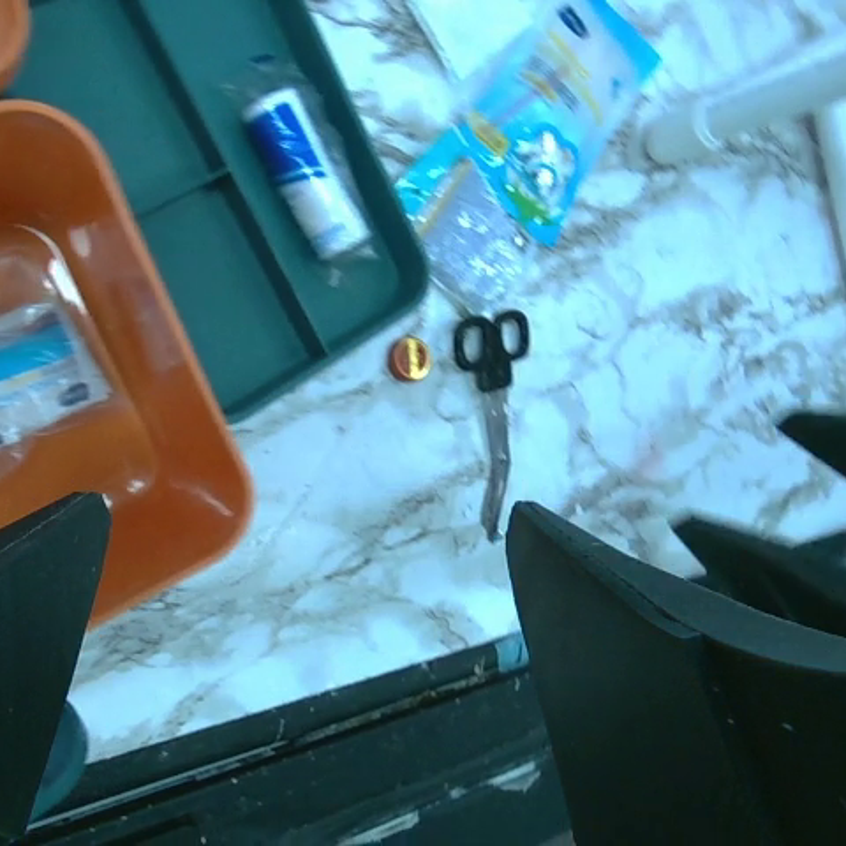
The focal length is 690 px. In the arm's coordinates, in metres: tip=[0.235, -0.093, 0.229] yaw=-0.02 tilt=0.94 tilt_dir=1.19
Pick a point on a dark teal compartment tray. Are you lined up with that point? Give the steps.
Dark teal compartment tray: pixel (138, 69)
Spot straight below the gripper: (129, 464)
Gap right in the image ≈ 0.004 m
Gap up in the image ≈ 0.193 m
Image right, in the arm's axes = (cos(yaw), sin(yaw)) = (cos(-0.02), sin(-0.02)) = (1.000, -0.020)
Image up, in the arm's axes = (-sin(yaw), cos(yaw)) = (0.020, 1.000)
Move = gap right × image right + gap up × image up = 0.004 × (1.000, -0.020) + 0.193 × (0.020, 1.000) = (0.008, 0.193) m
New position = tip + move = (0.235, -0.093) + (0.008, 0.193) = (0.243, 0.100) m
Distance to move = √(0.008² + 0.193²) = 0.193 m
Lined up (within 0.02 m)? 0.193 ≥ 0.02, so no
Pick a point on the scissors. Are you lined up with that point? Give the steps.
Scissors: pixel (483, 353)
Spot straight below the gripper: (129, 464)
Gap right in the image ≈ 0.211 m
Gap up in the image ≈ 0.061 m
Image right, in the arm's axes = (cos(yaw), sin(yaw)) = (cos(-0.02), sin(-0.02)) = (1.000, -0.020)
Image up, in the arm's axes = (-sin(yaw), cos(yaw)) = (0.020, 1.000)
Move = gap right × image right + gap up × image up = 0.211 × (1.000, -0.020) + 0.061 × (0.020, 1.000) = (0.212, 0.057) m
New position = tip + move = (0.235, -0.093) + (0.212, 0.057) = (0.447, -0.036) m
Distance to move = √(0.212² + 0.057²) = 0.220 m
Lined up (within 0.02 m)? 0.220 ≥ 0.02, so no
